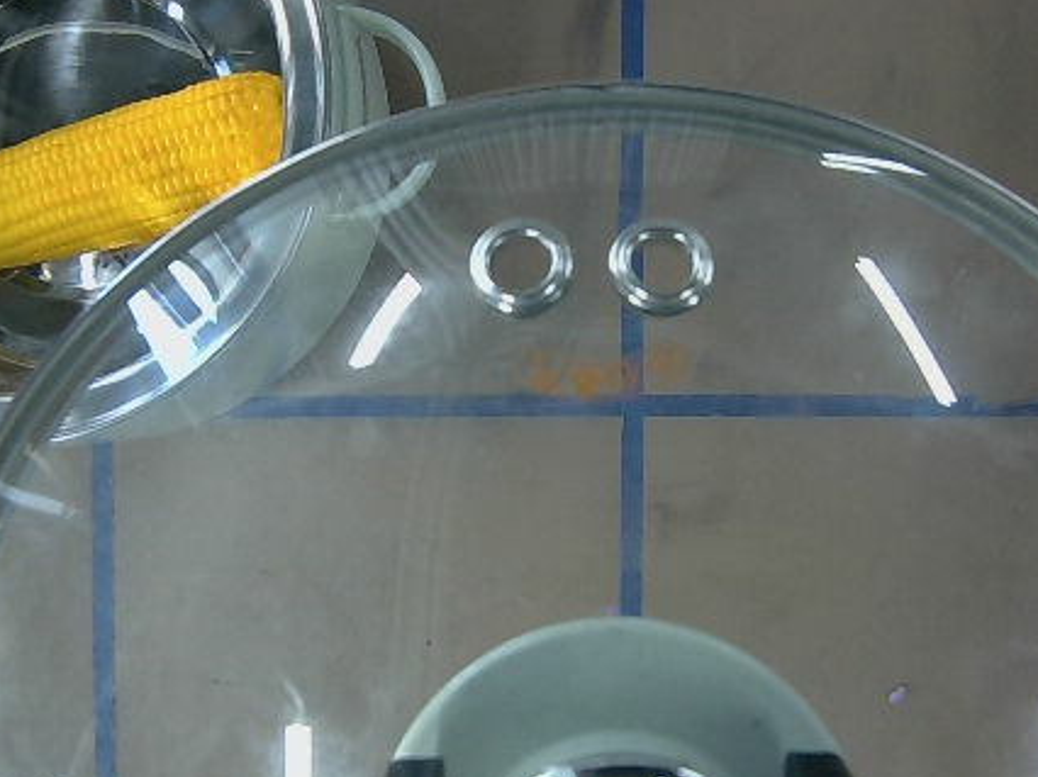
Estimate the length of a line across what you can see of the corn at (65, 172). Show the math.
Physical size ≈ 4.6 cm
Opposite edges: (51, 130), (91, 250)
Size in the image = √((91 - 51)² + (250 - 130)²) = 126 px
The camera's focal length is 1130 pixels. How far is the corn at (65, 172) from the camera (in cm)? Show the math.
Depth = focal length × physical size / size in the image = 1130 × 4.6 / 126 = 41.3 cm
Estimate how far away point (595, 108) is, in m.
0.197
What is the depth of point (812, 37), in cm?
49.2
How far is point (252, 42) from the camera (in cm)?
45.0
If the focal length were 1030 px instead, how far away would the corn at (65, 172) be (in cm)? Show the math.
Depth = focal length × physical size / size in the image = 1030 × 4.6 / 126 = 37.6 cm
